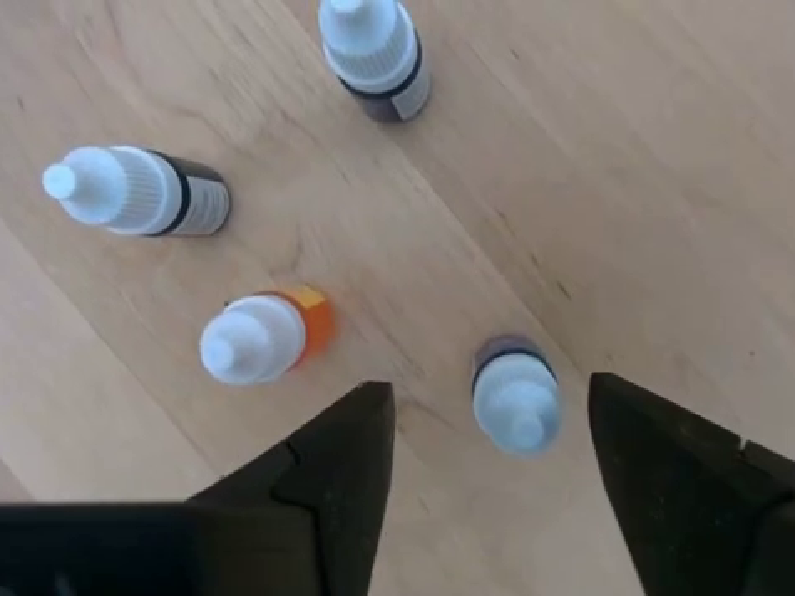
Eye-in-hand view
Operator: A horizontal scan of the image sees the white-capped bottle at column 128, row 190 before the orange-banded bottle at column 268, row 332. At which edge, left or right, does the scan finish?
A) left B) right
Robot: B
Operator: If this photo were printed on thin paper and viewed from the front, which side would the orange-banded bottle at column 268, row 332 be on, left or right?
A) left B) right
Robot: A
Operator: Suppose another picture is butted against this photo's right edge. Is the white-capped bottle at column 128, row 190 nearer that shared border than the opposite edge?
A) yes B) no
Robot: B
